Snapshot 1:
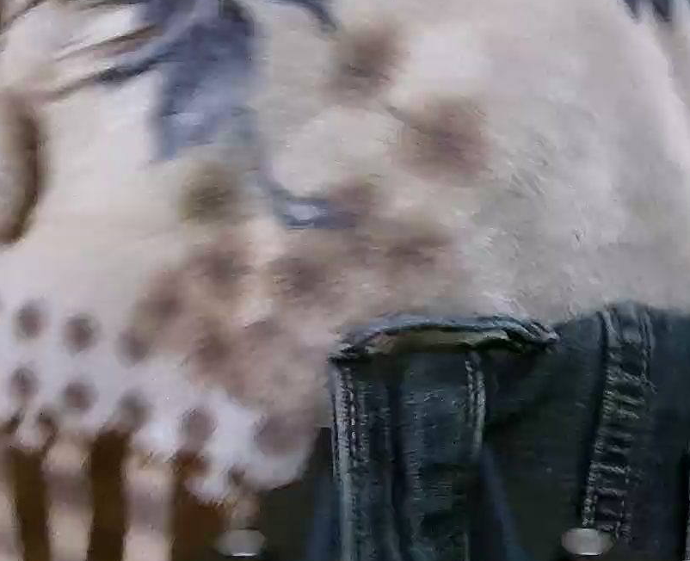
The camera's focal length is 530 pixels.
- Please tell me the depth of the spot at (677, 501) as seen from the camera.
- 0.108 m.
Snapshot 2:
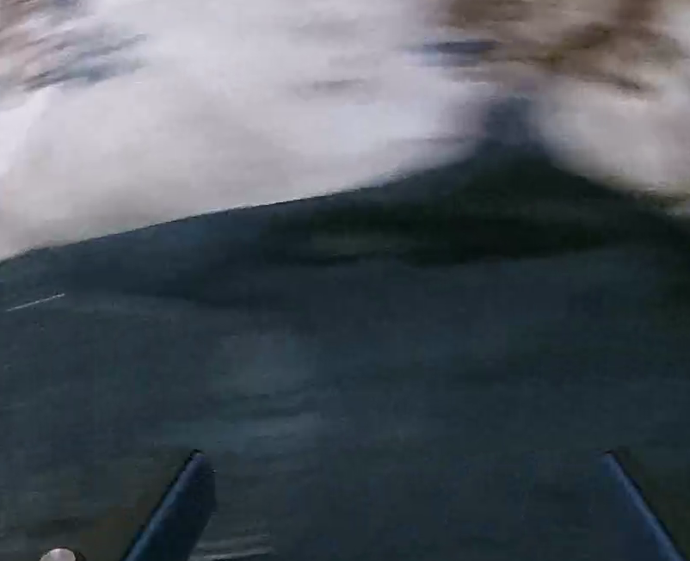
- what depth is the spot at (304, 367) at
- 0.221 m.
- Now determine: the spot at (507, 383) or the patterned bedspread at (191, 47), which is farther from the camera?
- The patterned bedspread at (191, 47).
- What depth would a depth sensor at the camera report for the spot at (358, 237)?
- 0.234 m.
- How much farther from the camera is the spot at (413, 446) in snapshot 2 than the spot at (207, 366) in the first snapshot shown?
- 0.080 m.
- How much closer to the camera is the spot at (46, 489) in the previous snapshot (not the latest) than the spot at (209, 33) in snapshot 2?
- 0.158 m.
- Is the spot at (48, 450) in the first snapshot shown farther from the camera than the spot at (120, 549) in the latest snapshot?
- Yes.
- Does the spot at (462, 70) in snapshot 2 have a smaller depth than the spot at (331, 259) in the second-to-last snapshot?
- No.
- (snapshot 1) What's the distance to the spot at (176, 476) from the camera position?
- 0.123 m.
